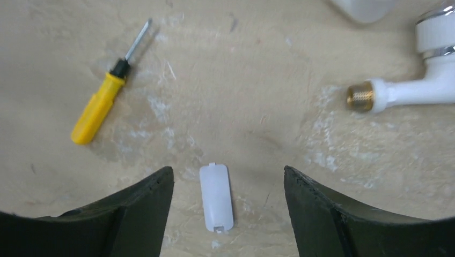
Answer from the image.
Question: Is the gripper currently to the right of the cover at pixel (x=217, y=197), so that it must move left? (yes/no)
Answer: Yes.

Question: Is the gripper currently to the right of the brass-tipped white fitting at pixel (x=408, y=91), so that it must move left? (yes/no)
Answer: No.

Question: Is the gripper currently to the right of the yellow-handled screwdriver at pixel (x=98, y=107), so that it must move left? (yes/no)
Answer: Yes.

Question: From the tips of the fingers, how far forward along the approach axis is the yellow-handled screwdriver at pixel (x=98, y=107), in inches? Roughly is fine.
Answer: Approximately 4 inches.

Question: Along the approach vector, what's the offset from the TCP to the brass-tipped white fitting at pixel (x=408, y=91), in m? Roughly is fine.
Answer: Approximately 0.06 metres.

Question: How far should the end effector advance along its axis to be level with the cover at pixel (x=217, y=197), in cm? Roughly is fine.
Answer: Approximately 2 centimetres.

